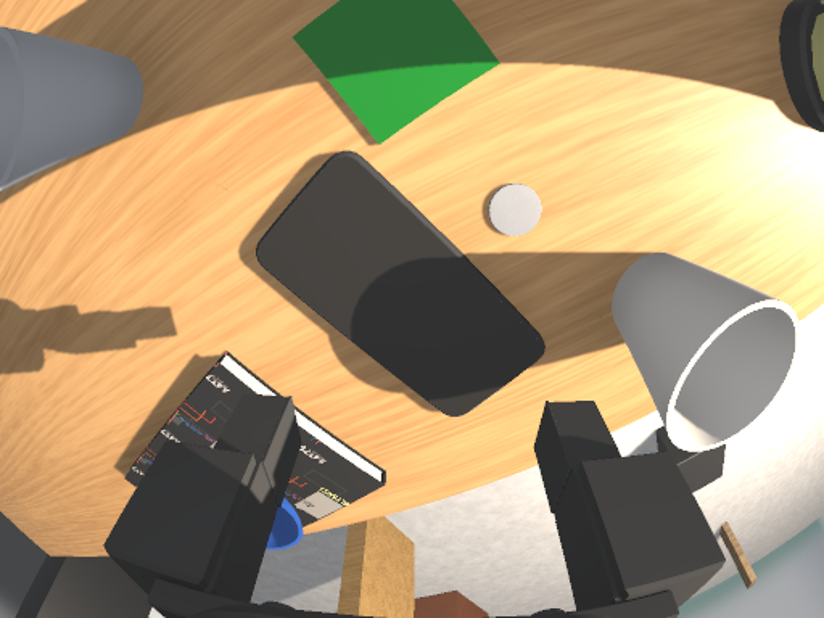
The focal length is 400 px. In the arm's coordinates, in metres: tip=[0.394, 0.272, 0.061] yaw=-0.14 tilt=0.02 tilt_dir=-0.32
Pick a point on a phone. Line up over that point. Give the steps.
Phone: at (398, 287)
Going straight down, the gripper lands at: (416, 283)
Gap right in the picture ≈ -0.008 m
Gap up in the picture ≈ -0.002 m
Picture right, in the arm's axes = (cos(yaw), sin(yaw)) = (cos(-0.14), sin(-0.14)) = (0.990, -0.140)
Picture up, in the arm's axes = (-sin(yaw), cos(yaw)) = (0.140, 0.990)
Move = gap right × picture right + gap up × picture up = -0.008 × (0.990, -0.140) + (-0.002) × (0.140, 0.990) = (-0.008, -0.001) m
Target = tip + move = (0.394, 0.272) + (-0.008, -0.001) = (0.386, 0.271) m
Length of the move = √((-0.008)² + (-0.001)²) = 0.008 m
Lined up already (within 0.02 m)? 0.008 < 0.02, so yes
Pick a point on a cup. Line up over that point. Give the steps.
Cup: at (681, 325)
Going straight down, the gripper lands at: (416, 283)
Gap right in the picture ≈ 0.103 m
Gap up in the picture ≈ 0.009 m (measured parallel to the ground, though from here the point appears below the landing spot)
Picture right, in the arm's axes = (cos(yaw), sin(yaw)) = (cos(-0.14), sin(-0.14)) = (0.990, -0.140)
Picture up, in the arm's axes = (-sin(yaw), cos(yaw)) = (0.140, 0.990)
Move = gap right × picture right + gap up × picture up = 0.103 × (0.990, -0.140) + 0.009 × (0.140, 0.990) = (0.103, -0.006) m
Target = tip + move = (0.394, 0.272) + (0.103, -0.006) = (0.497, 0.266) m
Length of the move = √(0.103² + (-0.006)²) = 0.103 m
Lined up already (within 0.02 m)? 0.103 ≥ 0.02, so no
